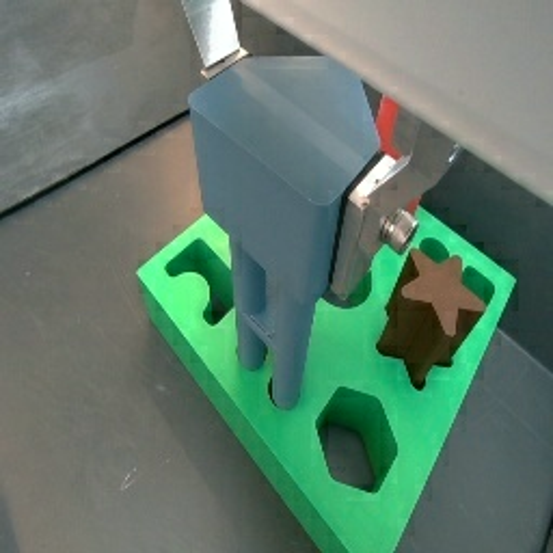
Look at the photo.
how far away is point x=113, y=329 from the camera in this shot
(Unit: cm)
30.0 cm
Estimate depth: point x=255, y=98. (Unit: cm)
13.2 cm
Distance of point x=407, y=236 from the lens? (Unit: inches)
4.2 in
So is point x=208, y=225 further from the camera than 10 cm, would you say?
yep
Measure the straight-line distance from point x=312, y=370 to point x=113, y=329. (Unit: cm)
18.1 cm
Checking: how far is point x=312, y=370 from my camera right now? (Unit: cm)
23.8 cm
